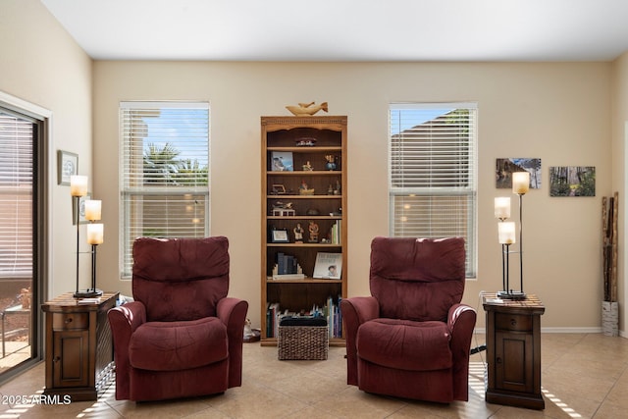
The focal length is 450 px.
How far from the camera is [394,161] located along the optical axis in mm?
4801

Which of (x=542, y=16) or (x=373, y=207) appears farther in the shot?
(x=373, y=207)

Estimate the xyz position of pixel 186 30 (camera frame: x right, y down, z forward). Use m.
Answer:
(-1.13, -1.59, 4.00)

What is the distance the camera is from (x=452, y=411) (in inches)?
110

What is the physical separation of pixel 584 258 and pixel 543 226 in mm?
547

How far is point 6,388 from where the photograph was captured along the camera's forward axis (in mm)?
3150

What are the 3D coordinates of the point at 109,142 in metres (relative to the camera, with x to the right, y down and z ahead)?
(-2.15, -0.70, 4.72)

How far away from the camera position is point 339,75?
473 centimetres

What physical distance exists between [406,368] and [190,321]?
60.8 inches

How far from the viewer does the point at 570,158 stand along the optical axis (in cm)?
471

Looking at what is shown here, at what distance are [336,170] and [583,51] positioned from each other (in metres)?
2.69

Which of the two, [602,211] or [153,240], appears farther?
[602,211]

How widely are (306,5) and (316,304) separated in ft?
9.22

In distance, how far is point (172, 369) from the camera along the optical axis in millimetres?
2805

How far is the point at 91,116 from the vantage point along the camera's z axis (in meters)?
4.66

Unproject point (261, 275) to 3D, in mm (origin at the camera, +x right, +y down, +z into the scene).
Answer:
(-502, 629, 4301)

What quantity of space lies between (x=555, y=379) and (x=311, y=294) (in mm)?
2268

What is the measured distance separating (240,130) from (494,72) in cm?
273

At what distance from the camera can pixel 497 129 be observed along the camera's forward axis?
4711 millimetres

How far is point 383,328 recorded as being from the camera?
2975 mm

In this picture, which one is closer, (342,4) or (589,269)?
(342,4)
